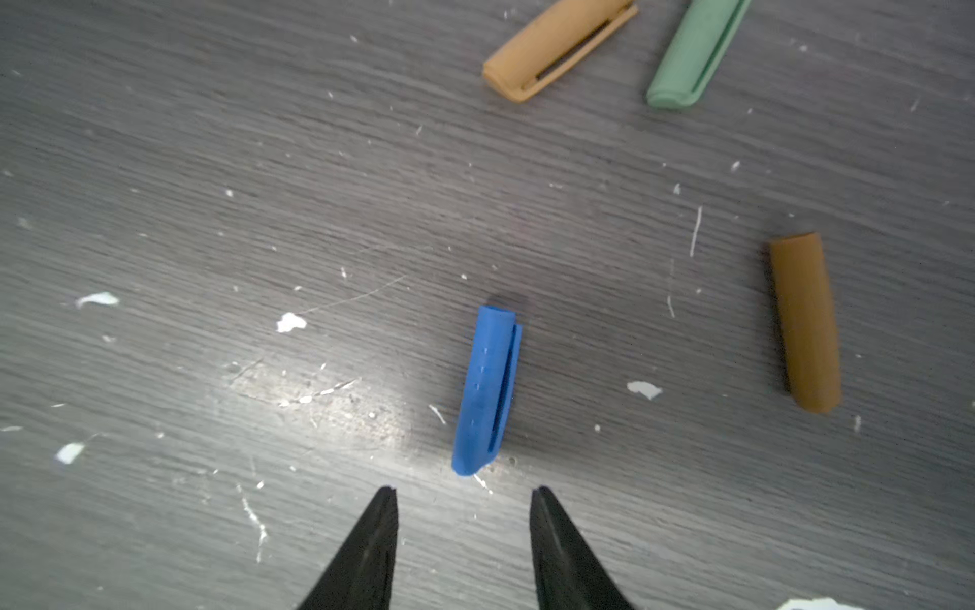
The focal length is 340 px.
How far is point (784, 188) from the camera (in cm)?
12.2
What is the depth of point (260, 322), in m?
0.131
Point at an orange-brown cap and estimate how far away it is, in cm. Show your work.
Pixel: (803, 321)
Opposite edges: (794, 235), (821, 412)
Size in pixels = √((821 − 794)² + (412 − 235)²) = 179 px
Actual size ≈ 5.8 cm
Depth = focal length × actual size ÷ size in pixels = 340 × 5.8 ÷ 179 = 11.0 cm
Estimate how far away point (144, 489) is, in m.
0.139
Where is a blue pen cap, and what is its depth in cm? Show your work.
Pixel: (488, 390)
Opposite edges: (472, 475), (504, 309)
Size in pixels = √((504 − 472)² + (475 − 309)²) = 169 px
Actual size ≈ 5.7 cm
Depth = focal length × actual size ÷ size in pixels = 340 × 5.7 ÷ 169 = 11.5 cm
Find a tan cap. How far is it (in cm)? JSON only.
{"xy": [559, 49], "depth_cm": 11.1}
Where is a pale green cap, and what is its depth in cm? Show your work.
Pixel: (691, 52)
Opposite edges: (672, 39), (720, 62)
Size in pixels = √((720 − 672)² + (62 − 39)²) = 53 px
Actual size ≈ 1.8 cm
Depth = focal length × actual size ÷ size in pixels = 340 × 1.8 ÷ 53 = 11.5 cm
